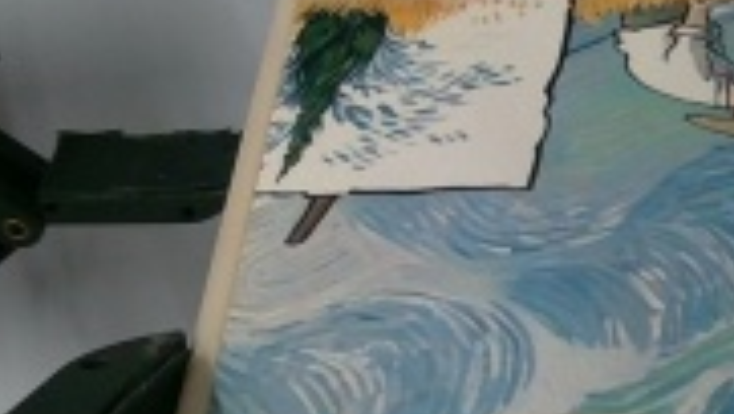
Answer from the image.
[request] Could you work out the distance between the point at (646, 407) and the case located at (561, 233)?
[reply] That's roughly 2.1 centimeters.
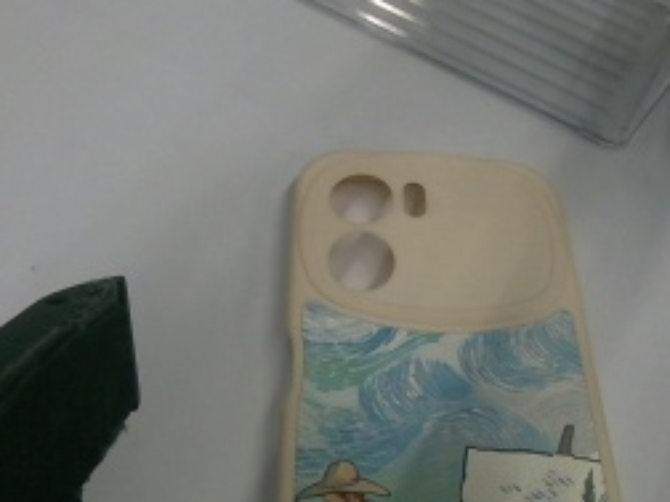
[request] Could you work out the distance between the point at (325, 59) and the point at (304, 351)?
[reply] That's roughly 11.9 centimeters.
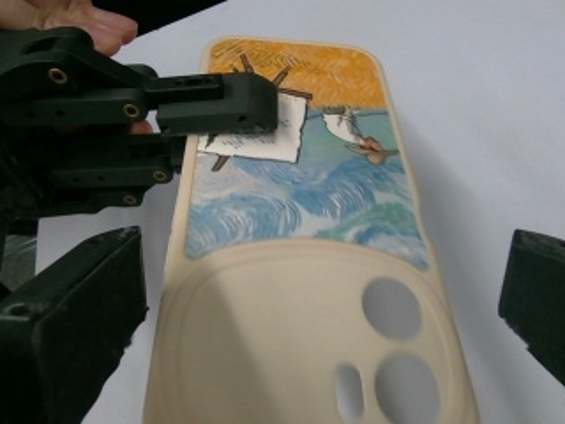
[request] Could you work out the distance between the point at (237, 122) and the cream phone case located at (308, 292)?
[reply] That's roughly 6.3 centimeters.
